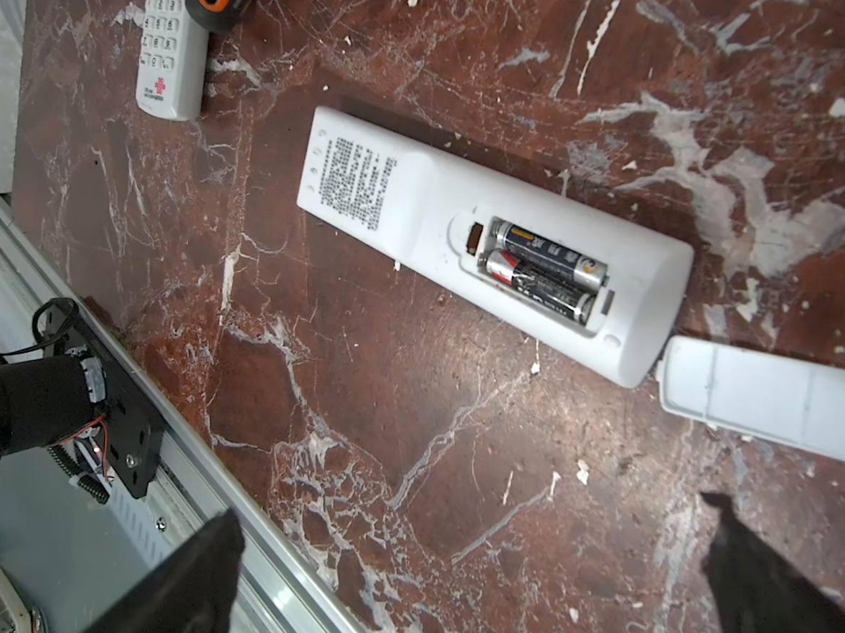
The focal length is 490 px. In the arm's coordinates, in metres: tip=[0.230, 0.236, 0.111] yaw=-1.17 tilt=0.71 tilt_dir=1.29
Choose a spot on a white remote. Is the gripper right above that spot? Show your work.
White remote: pixel (171, 39)
Spot straight below the gripper: (616, 397)
Error right in the picture ≈ -0.257 m
Error up in the picture ≈ 0.168 m
Picture right, in the arm's axes = (cos(yaw), sin(yaw)) = (cos(-1.17), sin(-1.17)) = (0.390, -0.921)
Picture up, in the arm's axes = (-sin(yaw), cos(yaw)) = (0.921, 0.390)
Move = error right * picture right + error up * picture up = -0.257 * (0.390, -0.921) + 0.168 * (0.921, 0.390) = (0.054, 0.302) m
New position = tip + move = (0.230, 0.236) + (0.054, 0.302) = (0.284, 0.538) m
Distance to move = sqrt(0.054^2 + 0.302^2) = 0.307 m
Lined up (within 0.02 m)? 0.307 >= 0.02, so no
